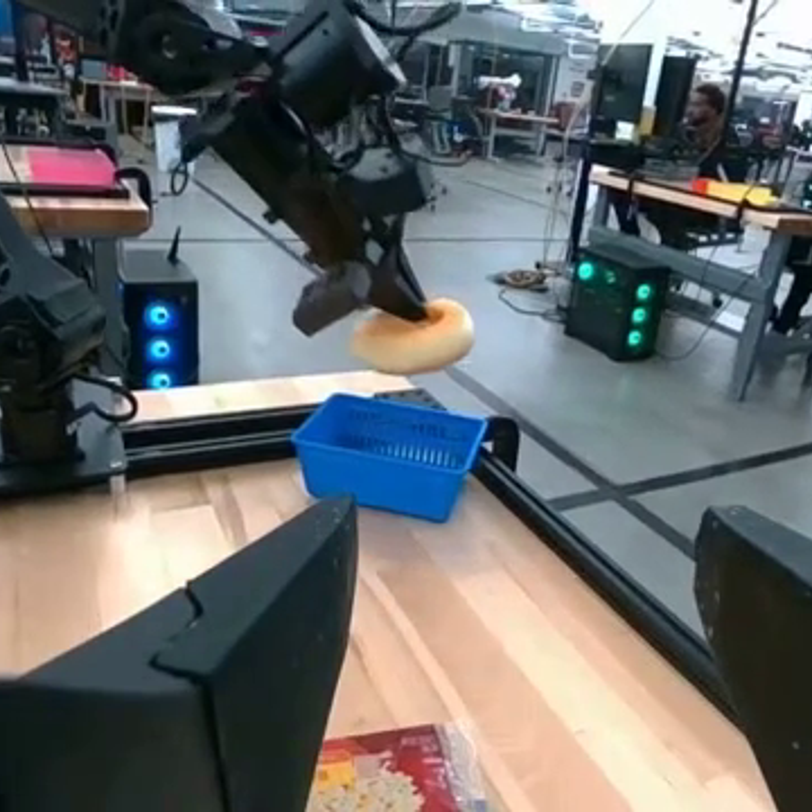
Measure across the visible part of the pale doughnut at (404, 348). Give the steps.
Actual size ≈ 10.0 cm
Edges: (353, 351), (472, 328)
Apparent size = sqrt((472 - 353)^2 + (351 - 328)^2) = 121 px
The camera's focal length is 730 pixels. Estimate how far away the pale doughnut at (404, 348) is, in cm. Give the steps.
Depth = focal length * actual size / apparent size = 730 * 10.0 / 121 = 60.3 cm
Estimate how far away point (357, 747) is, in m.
0.397
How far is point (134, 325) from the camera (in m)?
2.444
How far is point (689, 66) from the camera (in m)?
3.525
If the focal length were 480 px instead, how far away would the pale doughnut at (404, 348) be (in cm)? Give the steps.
Depth = focal length * actual size / apparent size = 480 * 10.0 / 121 = 39.7 cm
